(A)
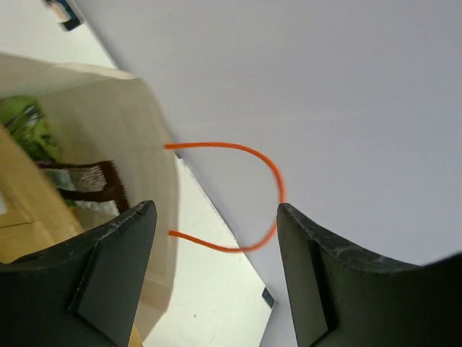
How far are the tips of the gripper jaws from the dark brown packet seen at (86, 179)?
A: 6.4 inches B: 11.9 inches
A

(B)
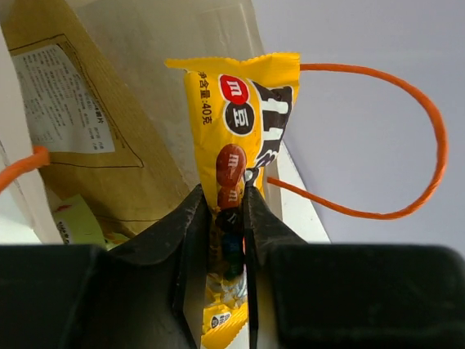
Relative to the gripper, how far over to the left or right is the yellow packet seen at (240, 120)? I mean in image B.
right 0.2 inches

